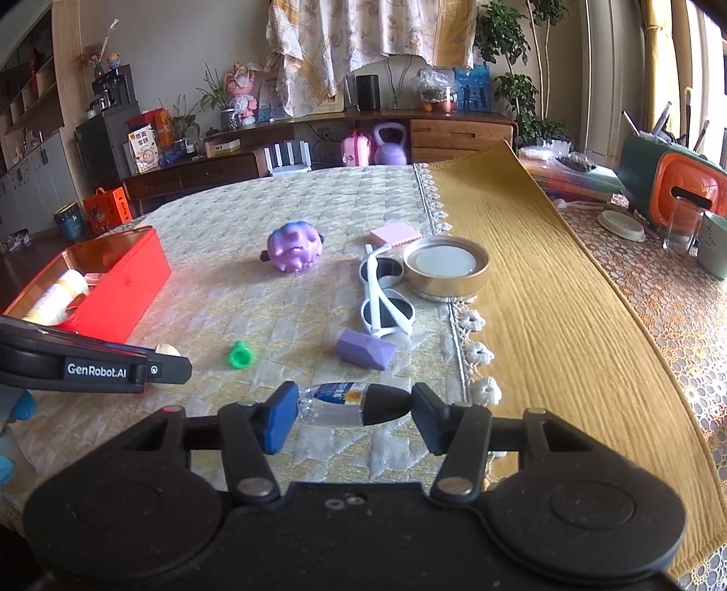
[request] Which one is physically more compact, the purple toy located at <296, 242> or the dark purple block located at <362, 349>?
[reply] the dark purple block
[request] Against the purple toy located at <296, 242>, is the small bottle located at <339, 403> down or up in the picture?
[reply] down
[request] If the small bottle located at <339, 403> stays put, does the purple toy located at <296, 242> need a nudge closer to the camera or farther from the camera to meet it?
[reply] closer
[request] The small bottle located at <339, 403> is staying where it is; to get the dark purple block located at <362, 349> there, must it go farther from the camera or closer to it?
[reply] closer
